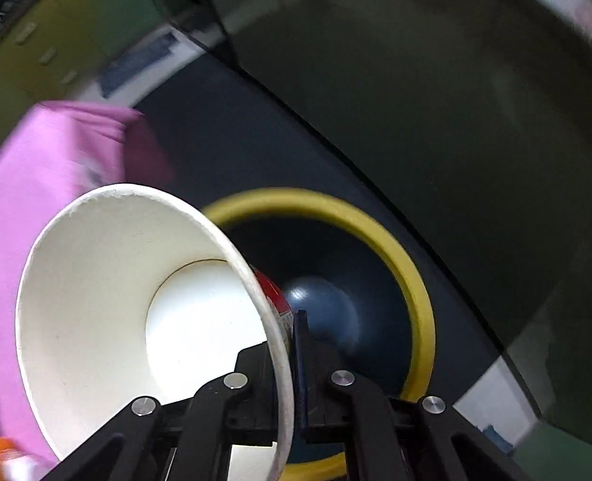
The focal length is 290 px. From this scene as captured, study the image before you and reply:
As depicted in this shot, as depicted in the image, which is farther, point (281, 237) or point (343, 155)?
point (343, 155)

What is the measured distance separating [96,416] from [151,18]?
190.9 centimetres

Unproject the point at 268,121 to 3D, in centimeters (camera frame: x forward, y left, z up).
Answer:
(99.8, 9.6, 43.1)

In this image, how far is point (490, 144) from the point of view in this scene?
0.320 metres

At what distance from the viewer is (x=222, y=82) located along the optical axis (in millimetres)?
1087

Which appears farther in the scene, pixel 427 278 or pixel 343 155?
pixel 343 155

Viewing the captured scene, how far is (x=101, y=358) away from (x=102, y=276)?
0.050m

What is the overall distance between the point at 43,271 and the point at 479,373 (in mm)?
993

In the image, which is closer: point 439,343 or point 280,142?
point 439,343

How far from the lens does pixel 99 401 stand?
4.69 inches

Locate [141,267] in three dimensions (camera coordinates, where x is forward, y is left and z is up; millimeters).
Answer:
(141, 82, -14)

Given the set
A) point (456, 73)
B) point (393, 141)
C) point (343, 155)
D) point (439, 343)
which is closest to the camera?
point (456, 73)

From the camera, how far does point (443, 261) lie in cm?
73.8

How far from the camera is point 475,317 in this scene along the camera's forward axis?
0.742m

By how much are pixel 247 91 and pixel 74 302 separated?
112.3cm

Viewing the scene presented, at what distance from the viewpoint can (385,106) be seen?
479 millimetres

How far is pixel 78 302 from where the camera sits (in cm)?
12.3

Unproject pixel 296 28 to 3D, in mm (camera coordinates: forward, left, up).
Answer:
(491, -7, 438)

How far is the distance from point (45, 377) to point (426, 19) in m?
0.470

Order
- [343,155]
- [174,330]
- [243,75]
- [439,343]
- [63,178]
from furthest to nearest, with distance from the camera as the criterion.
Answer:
[243,75]
[343,155]
[439,343]
[63,178]
[174,330]

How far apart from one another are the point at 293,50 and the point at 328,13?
22.4 cm

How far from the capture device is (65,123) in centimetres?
22.8

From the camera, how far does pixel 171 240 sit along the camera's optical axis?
0.131 meters
